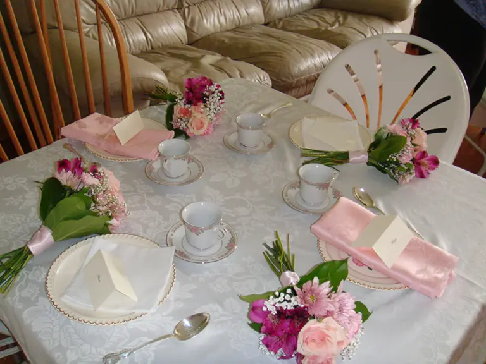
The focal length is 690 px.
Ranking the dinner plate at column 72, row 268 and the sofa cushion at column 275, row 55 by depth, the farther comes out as the sofa cushion.
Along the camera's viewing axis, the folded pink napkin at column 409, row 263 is 1.12 m out.
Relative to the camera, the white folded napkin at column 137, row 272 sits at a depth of 1.10 m.
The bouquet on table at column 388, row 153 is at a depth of 1.32 m.
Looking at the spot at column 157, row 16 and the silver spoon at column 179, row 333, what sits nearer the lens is the silver spoon at column 179, row 333.
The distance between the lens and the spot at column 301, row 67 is 2.86 m.
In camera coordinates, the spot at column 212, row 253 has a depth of 1.15 m.
